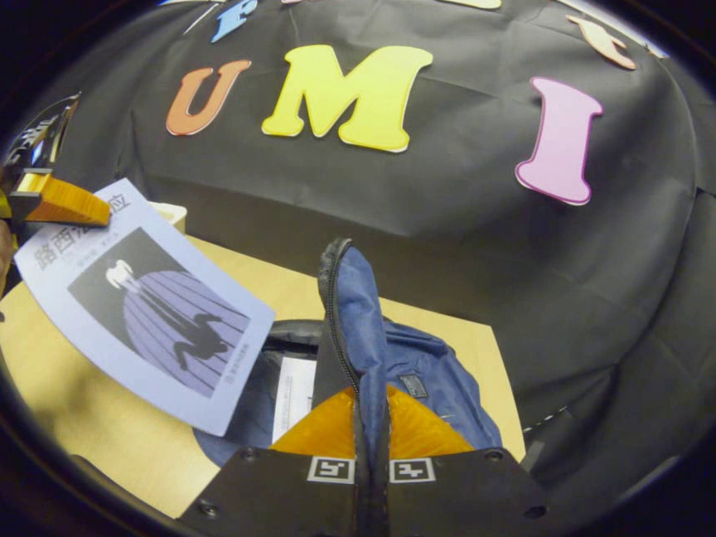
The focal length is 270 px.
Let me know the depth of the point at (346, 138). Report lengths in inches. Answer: 19.8 in
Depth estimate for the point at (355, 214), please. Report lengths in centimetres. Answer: 56.1 cm
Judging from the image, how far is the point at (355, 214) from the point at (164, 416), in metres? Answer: 0.545 m
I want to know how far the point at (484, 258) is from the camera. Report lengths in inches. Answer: 20.2 in
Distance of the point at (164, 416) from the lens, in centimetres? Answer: 24.7 cm
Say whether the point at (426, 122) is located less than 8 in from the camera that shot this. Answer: No
